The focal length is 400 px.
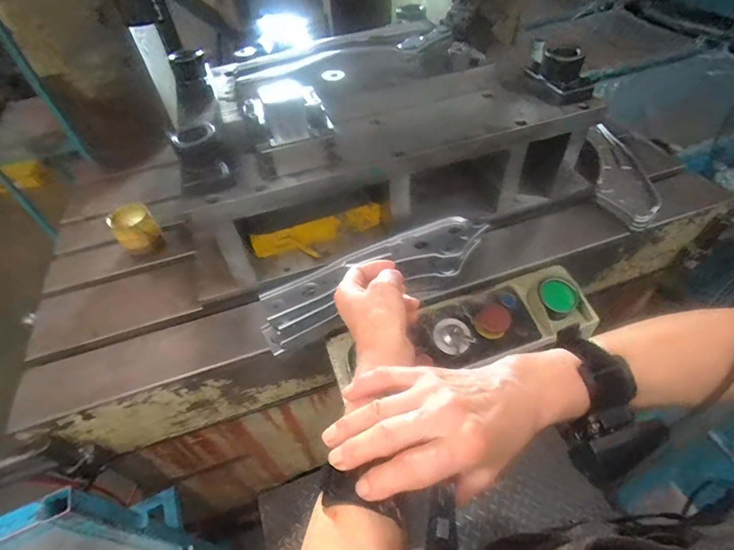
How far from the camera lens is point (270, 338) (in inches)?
27.98

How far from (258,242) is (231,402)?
12.75 inches

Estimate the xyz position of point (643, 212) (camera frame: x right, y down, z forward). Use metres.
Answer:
(0.570, -0.129, 0.822)

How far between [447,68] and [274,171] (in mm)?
394

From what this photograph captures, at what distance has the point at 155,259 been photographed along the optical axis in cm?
88.8

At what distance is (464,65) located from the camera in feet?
2.467

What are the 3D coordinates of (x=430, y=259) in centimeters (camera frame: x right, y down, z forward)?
(11.1, -2.8, 69.9)

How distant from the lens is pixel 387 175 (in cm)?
68.9

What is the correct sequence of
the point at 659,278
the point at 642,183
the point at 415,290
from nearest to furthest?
the point at 415,290, the point at 642,183, the point at 659,278

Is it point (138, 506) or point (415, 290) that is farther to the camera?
point (138, 506)

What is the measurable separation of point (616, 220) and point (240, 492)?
4.098 feet

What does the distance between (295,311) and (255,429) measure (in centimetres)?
45.8

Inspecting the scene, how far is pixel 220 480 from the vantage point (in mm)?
1135

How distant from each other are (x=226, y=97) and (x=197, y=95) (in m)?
0.148

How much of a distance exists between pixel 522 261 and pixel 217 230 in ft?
2.265

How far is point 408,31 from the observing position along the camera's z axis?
0.799m

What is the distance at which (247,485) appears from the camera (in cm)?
118.6

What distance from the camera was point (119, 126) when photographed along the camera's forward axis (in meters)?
1.125

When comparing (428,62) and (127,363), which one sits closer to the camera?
(127,363)

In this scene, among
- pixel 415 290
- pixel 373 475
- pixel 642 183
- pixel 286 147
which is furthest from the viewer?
pixel 642 183

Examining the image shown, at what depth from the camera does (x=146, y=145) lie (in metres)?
1.176

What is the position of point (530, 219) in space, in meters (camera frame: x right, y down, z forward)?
(0.368, -0.126, 0.897)
